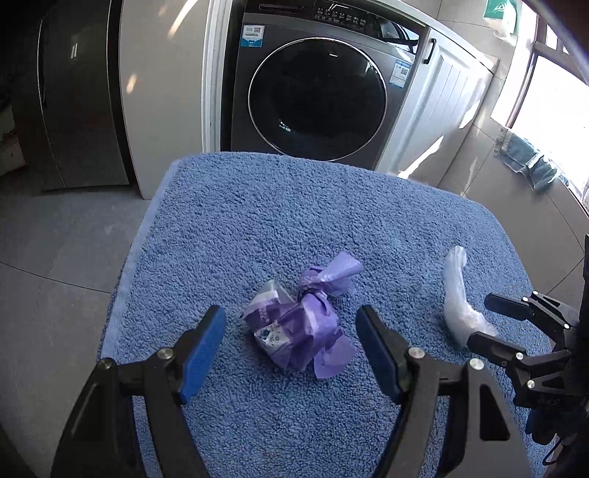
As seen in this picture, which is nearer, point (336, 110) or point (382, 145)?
point (336, 110)

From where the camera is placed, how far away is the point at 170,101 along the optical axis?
1.763 ft

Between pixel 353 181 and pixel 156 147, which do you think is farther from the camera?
pixel 156 147

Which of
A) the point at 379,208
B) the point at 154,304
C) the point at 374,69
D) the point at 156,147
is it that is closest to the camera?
the point at 154,304

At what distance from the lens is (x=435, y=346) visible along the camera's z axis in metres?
0.152

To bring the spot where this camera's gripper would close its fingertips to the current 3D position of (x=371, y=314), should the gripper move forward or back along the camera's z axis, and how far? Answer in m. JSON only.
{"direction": "back", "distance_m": 0.030}

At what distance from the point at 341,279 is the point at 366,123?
30.18 inches

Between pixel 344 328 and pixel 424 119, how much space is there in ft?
3.112

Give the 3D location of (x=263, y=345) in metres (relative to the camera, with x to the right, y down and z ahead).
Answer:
(-0.015, 0.053, 0.116)

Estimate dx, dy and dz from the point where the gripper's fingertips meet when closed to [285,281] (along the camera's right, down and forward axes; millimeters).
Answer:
(-4, -10, 38)

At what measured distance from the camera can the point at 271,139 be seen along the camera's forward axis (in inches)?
29.33

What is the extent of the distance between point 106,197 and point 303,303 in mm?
1171

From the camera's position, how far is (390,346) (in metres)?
0.078

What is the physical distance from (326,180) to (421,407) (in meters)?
0.250

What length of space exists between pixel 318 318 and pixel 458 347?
15.8 cm

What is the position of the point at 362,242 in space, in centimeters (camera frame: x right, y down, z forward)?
(6.7, -0.5, 20.6)

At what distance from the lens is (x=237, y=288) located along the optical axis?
159 mm

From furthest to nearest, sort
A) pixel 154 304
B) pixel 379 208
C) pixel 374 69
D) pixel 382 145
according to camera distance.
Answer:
1. pixel 382 145
2. pixel 374 69
3. pixel 379 208
4. pixel 154 304

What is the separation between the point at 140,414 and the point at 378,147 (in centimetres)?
96.8

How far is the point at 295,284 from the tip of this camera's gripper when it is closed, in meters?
0.040

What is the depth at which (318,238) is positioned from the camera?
20.0cm

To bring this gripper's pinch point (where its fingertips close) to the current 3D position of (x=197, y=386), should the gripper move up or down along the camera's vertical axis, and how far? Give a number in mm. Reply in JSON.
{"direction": "down", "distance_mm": 18}

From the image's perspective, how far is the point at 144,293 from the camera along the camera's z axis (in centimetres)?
13.9

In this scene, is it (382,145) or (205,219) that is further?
(382,145)

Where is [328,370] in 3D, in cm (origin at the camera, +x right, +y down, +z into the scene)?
(2.3, 7.7, 12.7)

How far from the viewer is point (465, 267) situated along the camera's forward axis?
0.216m

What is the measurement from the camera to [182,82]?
0.496 metres
